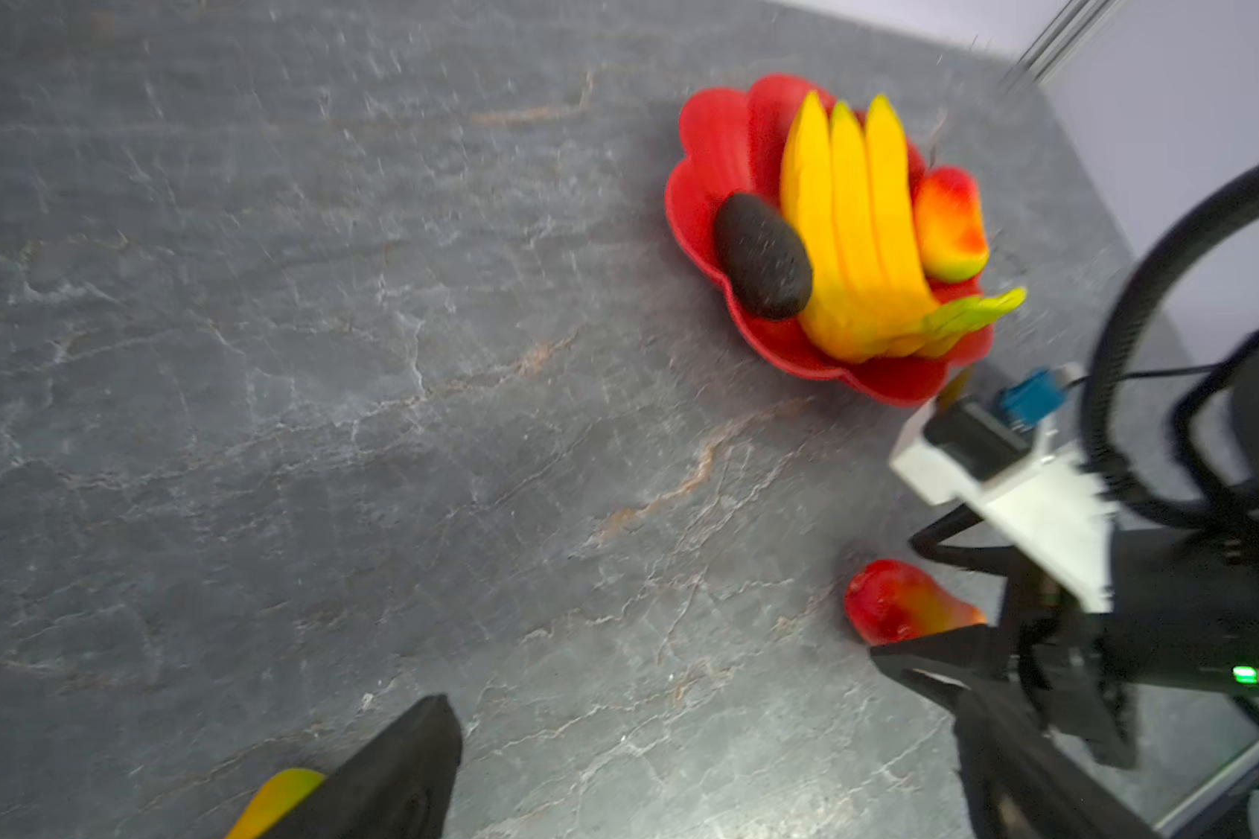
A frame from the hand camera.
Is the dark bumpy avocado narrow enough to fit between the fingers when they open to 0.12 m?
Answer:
yes
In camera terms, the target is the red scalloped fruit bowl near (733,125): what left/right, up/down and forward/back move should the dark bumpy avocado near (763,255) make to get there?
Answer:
0.015 m to the left, 0.103 m up, 0.046 m forward
